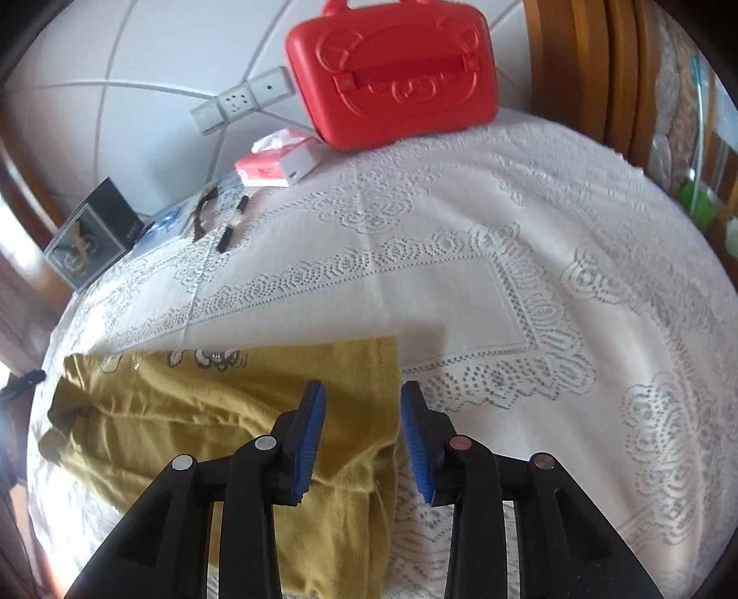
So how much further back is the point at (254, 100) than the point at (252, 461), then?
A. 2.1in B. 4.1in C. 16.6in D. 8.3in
C.
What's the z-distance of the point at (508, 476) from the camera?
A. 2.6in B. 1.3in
A.
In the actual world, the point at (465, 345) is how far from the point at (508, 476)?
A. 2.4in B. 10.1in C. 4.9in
C.
